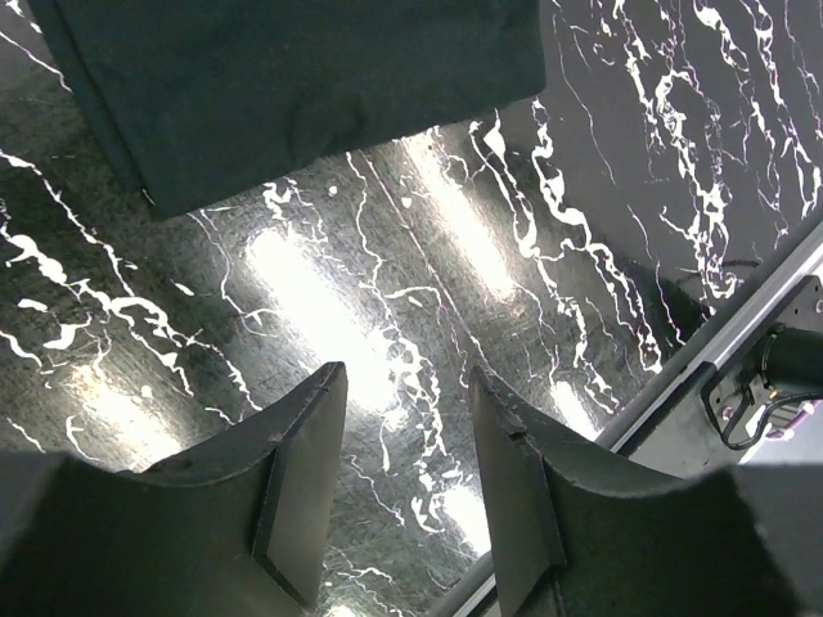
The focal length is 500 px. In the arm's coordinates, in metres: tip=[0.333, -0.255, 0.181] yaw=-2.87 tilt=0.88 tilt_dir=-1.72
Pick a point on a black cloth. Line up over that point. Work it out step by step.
Black cloth: at (210, 97)
Going straight down, the gripper lands at: (286, 322)
Offset right in the picture ~ -0.040 m
Offset up in the picture ~ 0.123 m
Picture right, in the arm's axes = (cos(yaw), sin(yaw)) = (cos(-2.87), sin(-2.87)) = (-0.963, -0.268)
Picture up, in the arm's axes = (-sin(yaw), cos(yaw)) = (0.268, -0.963)
Move = offset right * picture right + offset up * picture up = -0.040 * (-0.963, -0.268) + 0.123 * (0.268, -0.963) = (0.071, -0.108) m
Target = tip + move = (0.333, -0.255) + (0.071, -0.108) = (0.404, -0.363) m
Distance to move = sqrt(0.071**2 + (-0.108)**2) = 0.129 m
Lined up before the move (within 0.02 m)? 0.129 >= 0.02, so no
